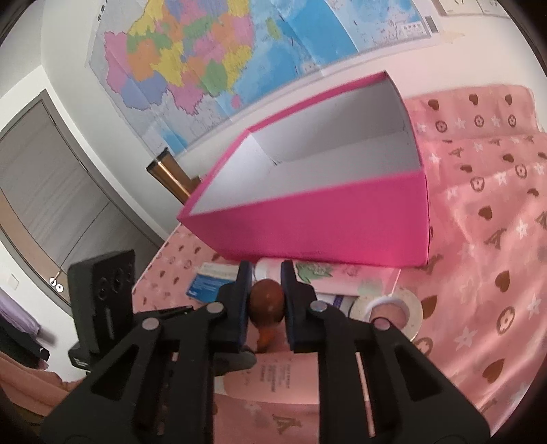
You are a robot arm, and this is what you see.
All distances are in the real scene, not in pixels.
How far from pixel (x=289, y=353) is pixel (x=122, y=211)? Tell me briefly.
58.8 in

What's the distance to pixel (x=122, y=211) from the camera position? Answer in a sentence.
I'd estimate 48.4 in.

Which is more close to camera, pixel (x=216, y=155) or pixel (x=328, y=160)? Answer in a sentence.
It looks like pixel (x=328, y=160) is nearer.

